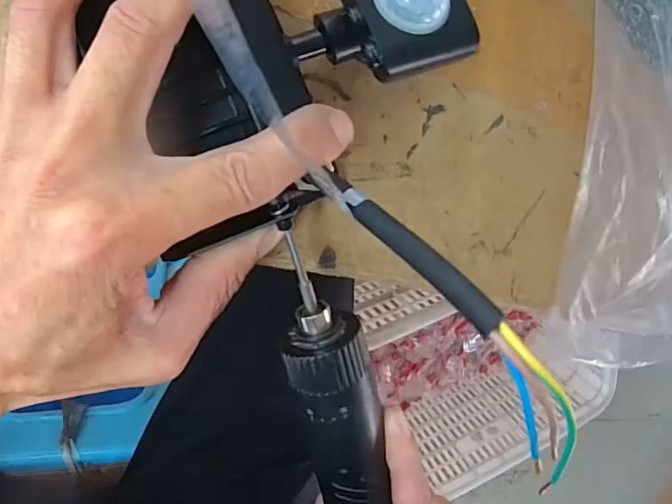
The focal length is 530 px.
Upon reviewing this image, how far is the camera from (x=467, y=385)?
1.224m

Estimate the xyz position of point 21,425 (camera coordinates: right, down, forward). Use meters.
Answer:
(-0.324, 0.186, 0.467)

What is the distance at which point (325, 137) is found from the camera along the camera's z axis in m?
0.165

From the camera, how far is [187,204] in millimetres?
138

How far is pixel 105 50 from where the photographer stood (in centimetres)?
12.3

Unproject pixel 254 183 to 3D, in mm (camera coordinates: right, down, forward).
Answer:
(-23, -20, 151)

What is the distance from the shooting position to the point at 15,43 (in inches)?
4.69

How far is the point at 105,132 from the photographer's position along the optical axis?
12.8 centimetres

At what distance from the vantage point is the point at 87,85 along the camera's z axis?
12.3 cm

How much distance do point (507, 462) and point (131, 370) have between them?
1.052 metres

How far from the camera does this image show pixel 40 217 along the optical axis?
0.123 m

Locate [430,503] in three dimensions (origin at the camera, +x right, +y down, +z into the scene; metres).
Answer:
(0.052, 0.113, 0.229)

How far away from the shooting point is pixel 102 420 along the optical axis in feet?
1.587
